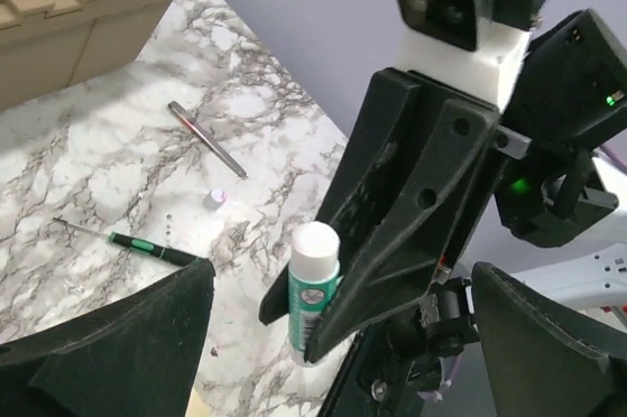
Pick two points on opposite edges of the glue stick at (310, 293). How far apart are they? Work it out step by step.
Actual size: about 1.7 cm
Opposite edges: (290, 292), (332, 296)
Apparent size = sqrt((332 - 290)^2 + (296 - 292)^2) = 42 px
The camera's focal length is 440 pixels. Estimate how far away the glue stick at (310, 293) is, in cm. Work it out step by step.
Depth = focal length * actual size / apparent size = 440 * 1.7 / 42 = 17.8 cm
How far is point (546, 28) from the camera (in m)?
0.617
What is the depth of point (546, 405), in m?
0.088
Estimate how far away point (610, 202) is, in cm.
30.8
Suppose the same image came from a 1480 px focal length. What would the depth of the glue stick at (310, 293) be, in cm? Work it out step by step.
Depth = focal length * actual size / apparent size = 1480 * 1.7 / 42 = 59.9 cm
